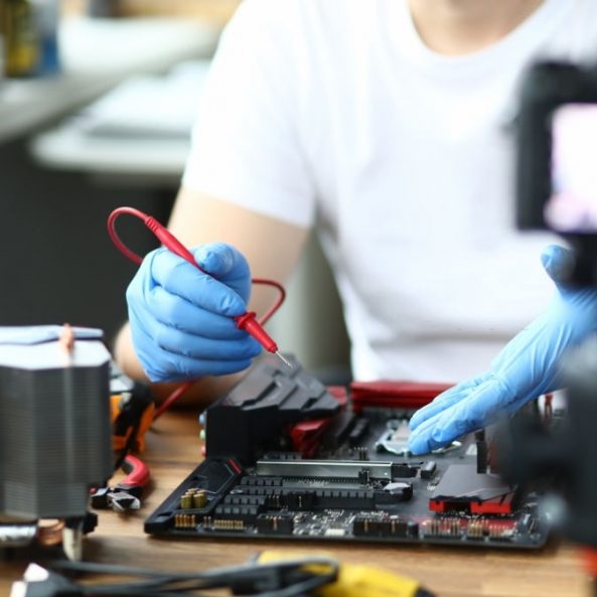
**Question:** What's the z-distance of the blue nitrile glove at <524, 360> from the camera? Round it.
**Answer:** Roughly 138 cm

